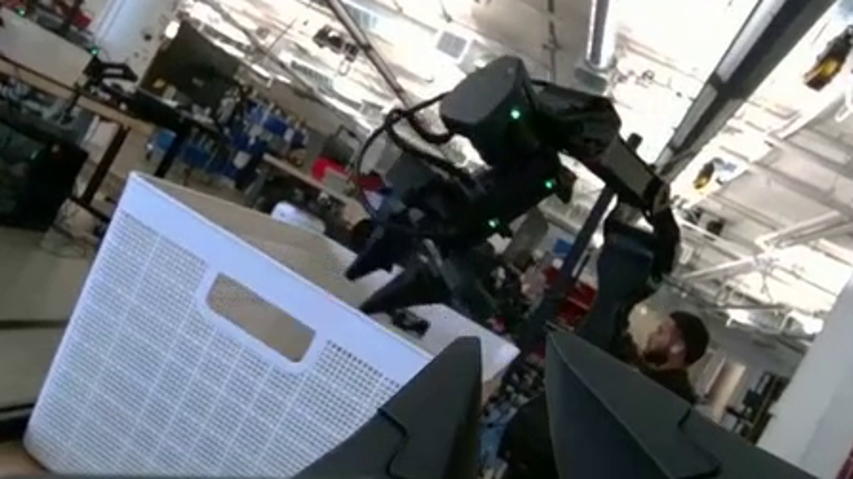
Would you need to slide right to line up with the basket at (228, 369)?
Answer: No.
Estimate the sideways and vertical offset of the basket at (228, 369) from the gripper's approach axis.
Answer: Left 16.1 cm, down 16.0 cm.
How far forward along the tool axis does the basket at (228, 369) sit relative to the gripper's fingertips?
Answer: Around 26.6 cm.
